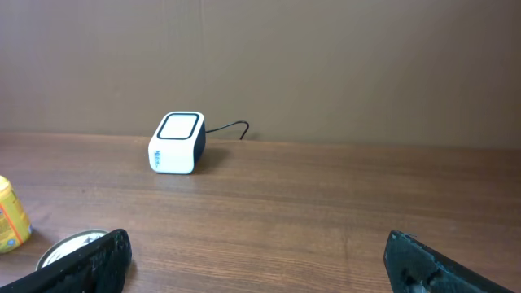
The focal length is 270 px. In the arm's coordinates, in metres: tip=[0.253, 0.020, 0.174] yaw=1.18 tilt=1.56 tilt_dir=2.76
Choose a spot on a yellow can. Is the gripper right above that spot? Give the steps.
Yellow can: at (15, 223)
Going straight down, the gripper lands: below the picture
Error right in the picture ≈ -0.319 m
Error up in the picture ≈ 0.189 m
Picture right, in the arm's axes = (cos(yaw), sin(yaw)) = (cos(1.18), sin(1.18)) = (0.381, 0.925)
Picture up, in the arm's axes = (-sin(yaw), cos(yaw)) = (-0.925, 0.381)
Move = error right × picture right + error up × picture up = -0.319 × (0.381, 0.925) + 0.189 × (-0.925, 0.381) = (-0.296, -0.223) m
Target = tip + move = (0.253, 0.020) + (-0.296, -0.223) = (-0.043, -0.203) m
Length of the move = √((-0.296)² + (-0.223)²) = 0.371 m
Lined up (within 0.02 m)? 0.371 ≥ 0.02, so no
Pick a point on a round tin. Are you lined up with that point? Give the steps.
Round tin: at (80, 239)
Going straight down, the gripper lands: below the picture
Error right in the picture ≈ -0.216 m
Error up in the picture ≈ 0.161 m
Picture right, in the arm's axes = (cos(yaw), sin(yaw)) = (cos(1.18), sin(1.18)) = (0.381, 0.925)
Picture up, in the arm's axes = (-sin(yaw), cos(yaw)) = (-0.925, 0.381)
Move = error right × picture right + error up × picture up = -0.216 × (0.381, 0.925) + 0.161 × (-0.925, 0.381) = (-0.231, -0.138) m
Target = tip + move = (0.253, 0.020) + (-0.231, -0.138) = (0.022, -0.118) m
Length of the move = √((-0.231)² + (-0.138)²) = 0.269 m
Lined up (within 0.02 m)? 0.269 ≥ 0.02, so no
